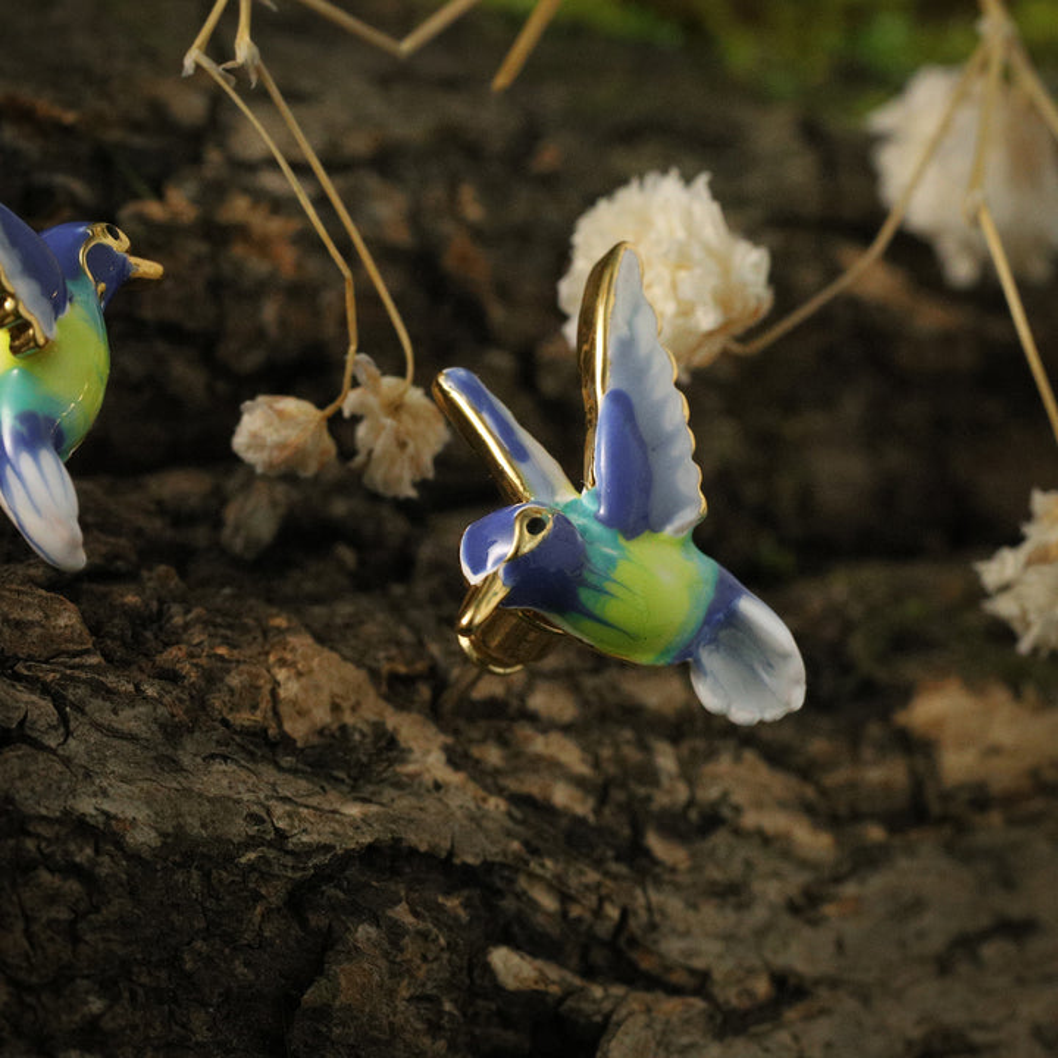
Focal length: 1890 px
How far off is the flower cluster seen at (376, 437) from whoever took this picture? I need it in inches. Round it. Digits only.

3

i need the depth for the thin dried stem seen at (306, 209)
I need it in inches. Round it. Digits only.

3

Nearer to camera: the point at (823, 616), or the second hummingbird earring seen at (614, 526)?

second hummingbird earring seen at (614, 526)

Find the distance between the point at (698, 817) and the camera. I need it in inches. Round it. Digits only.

3

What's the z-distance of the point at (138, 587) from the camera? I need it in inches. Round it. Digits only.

3

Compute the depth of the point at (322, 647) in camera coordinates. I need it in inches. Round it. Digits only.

3

